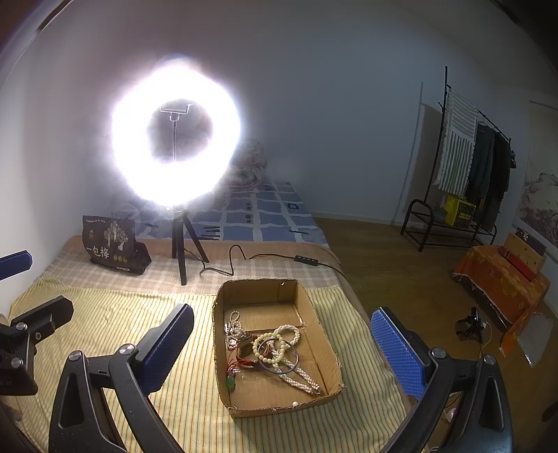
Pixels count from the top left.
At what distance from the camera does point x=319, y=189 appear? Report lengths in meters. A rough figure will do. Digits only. 1.8
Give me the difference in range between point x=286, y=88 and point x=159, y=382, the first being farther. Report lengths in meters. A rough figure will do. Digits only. 1.3
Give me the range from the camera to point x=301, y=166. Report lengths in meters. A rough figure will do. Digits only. 1.7
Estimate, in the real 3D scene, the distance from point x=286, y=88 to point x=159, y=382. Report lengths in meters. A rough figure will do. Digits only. 1.8
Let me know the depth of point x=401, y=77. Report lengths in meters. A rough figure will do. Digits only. 1.3
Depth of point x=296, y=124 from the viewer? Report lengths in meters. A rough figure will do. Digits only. 1.5
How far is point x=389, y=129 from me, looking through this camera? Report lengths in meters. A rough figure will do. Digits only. 1.6
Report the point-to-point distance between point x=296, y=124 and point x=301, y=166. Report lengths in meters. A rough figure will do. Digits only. 0.4
